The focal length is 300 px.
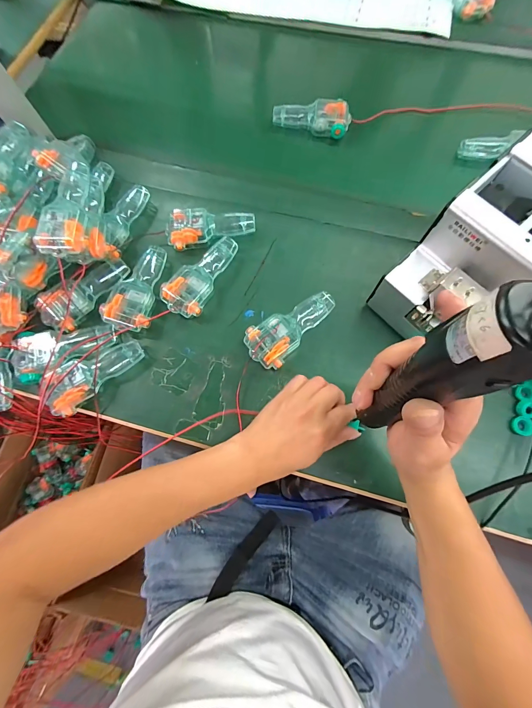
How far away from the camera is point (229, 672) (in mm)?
295

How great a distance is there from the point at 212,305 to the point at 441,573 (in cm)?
37.0

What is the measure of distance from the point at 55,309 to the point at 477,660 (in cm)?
54.5

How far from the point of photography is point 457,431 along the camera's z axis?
0.21 metres

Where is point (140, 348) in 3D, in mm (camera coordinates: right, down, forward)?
(-161, -7, 385)

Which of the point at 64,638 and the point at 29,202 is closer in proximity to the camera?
the point at 29,202

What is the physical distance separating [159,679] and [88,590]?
2.511 feet

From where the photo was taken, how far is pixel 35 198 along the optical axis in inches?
16.02

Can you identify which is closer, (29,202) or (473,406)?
(473,406)

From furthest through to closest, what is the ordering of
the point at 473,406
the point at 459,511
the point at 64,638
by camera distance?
the point at 64,638 > the point at 459,511 > the point at 473,406

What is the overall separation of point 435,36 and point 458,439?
76.5 cm

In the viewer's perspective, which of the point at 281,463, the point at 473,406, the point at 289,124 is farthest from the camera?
the point at 289,124

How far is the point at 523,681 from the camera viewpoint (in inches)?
8.54

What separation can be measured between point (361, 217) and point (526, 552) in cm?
106.4

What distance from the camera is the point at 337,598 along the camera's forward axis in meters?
0.43

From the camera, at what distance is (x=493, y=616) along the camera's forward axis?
229 millimetres

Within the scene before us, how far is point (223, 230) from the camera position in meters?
0.42

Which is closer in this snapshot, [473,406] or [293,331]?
[473,406]

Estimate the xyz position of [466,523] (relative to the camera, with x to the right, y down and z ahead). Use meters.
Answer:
(0.164, 0.139, 0.246)

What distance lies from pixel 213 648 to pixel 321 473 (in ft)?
0.68

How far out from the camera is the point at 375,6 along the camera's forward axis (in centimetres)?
59.6

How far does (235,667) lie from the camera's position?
0.30 metres

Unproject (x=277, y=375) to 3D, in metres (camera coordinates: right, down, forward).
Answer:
(0.015, 0.027, 0.379)
